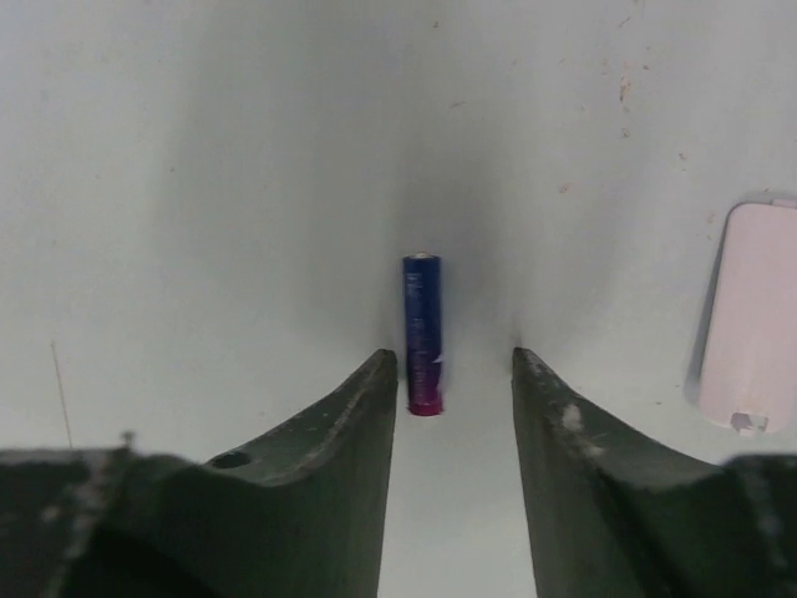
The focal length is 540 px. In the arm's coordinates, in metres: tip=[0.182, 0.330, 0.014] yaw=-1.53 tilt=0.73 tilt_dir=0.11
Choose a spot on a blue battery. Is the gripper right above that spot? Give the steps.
Blue battery: at (422, 327)
Spot straight below the gripper: (454, 360)
Error right in the image ≈ -0.008 m
Error up in the image ≈ 0.010 m
Image right, in the arm's axes = (cos(yaw), sin(yaw)) = (cos(-1.53), sin(-1.53)) = (0.041, -0.999)
Image up, in the arm's axes = (-sin(yaw), cos(yaw)) = (0.999, 0.041)
Move = error right × image right + error up × image up = -0.008 × (0.041, -0.999) + 0.010 × (0.999, 0.041) = (0.010, 0.008) m
Goal = tip + move = (0.182, 0.330) + (0.010, 0.008) = (0.192, 0.338) m
Distance to move = √(0.010² + 0.008²) = 0.013 m
Lined up (within 0.02 m)? 0.013 < 0.02, so yes
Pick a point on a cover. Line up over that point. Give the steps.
Cover: at (762, 318)
Spot straight below the gripper: (454, 360)
Error right in the image ≈ 0.085 m
Error up in the image ≈ 0.013 m
Image right, in the arm's axes = (cos(yaw), sin(yaw)) = (cos(-1.53), sin(-1.53)) = (0.041, -0.999)
Image up, in the arm's axes = (-sin(yaw), cos(yaw)) = (0.999, 0.041)
Move = error right × image right + error up × image up = 0.085 × (0.041, -0.999) + 0.013 × (0.999, 0.041) = (0.016, -0.084) m
Goal = tip + move = (0.182, 0.330) + (0.016, -0.084) = (0.198, 0.246) m
Distance to move = √(0.016² + (-0.084)²) = 0.086 m
Already lined up (within 0.02 m)? 0.086 ≥ 0.02, so no
